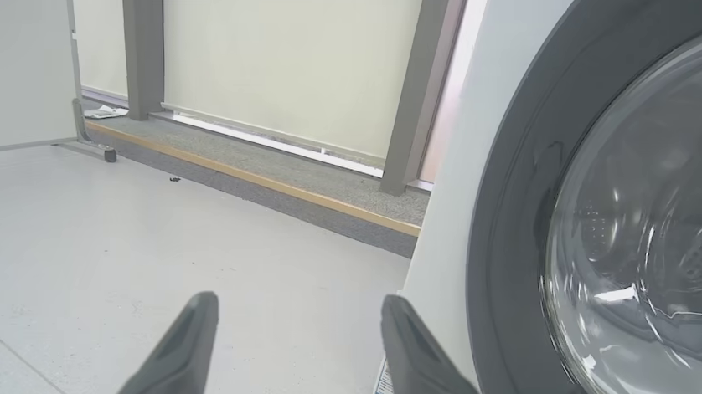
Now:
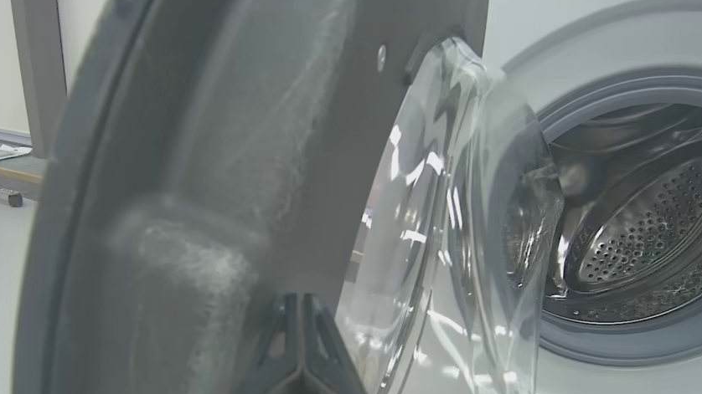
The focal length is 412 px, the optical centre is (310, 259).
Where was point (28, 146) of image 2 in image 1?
[124, 108]
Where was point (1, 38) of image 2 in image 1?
[109, 4]
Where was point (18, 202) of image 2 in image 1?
[112, 157]
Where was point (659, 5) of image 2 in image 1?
out of view
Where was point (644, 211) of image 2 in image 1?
out of view
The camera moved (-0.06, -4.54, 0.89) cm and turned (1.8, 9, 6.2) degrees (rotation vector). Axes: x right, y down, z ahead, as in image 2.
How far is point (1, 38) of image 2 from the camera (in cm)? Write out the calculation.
In image 1: (109, 4)
Lens distortion: too large to triangulate
Estimated depth ~ 153.8 cm
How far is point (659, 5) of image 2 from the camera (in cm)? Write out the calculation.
In image 1: out of view, so can't triangulate
Estimated depth ~ 33.4 cm
